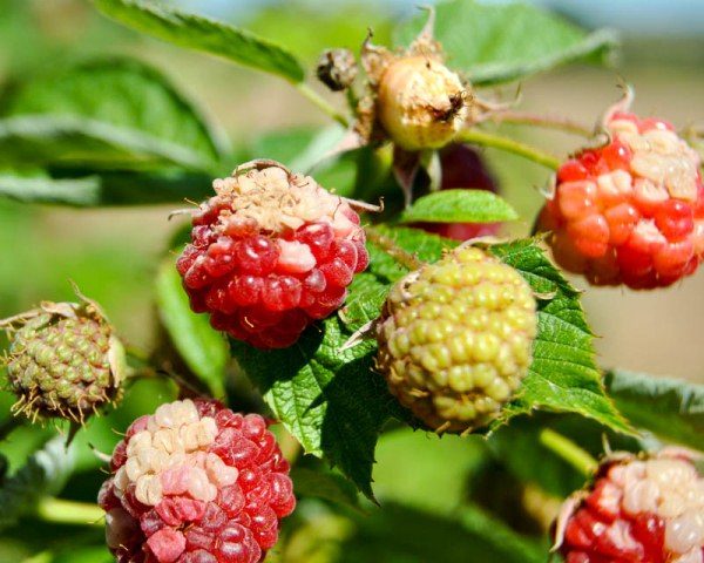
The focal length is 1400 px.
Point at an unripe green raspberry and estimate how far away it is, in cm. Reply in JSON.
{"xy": [457, 339], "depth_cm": 13.5}
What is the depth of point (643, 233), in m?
0.160
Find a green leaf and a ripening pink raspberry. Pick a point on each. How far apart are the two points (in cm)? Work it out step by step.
Green leaf: at (555, 331), depth ≈ 14.8 cm
Ripening pink raspberry: at (271, 255), depth ≈ 14.1 cm
Offset in the image plane ≈ 3.1 cm
Depth offset = 14.8 − 14.1 = 0.7 cm
Total distance = √(offset in the image plane² + depth offset²) = √(3.1² + 0.7²) = 3.2 cm
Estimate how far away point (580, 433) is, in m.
0.189
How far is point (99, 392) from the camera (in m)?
0.155
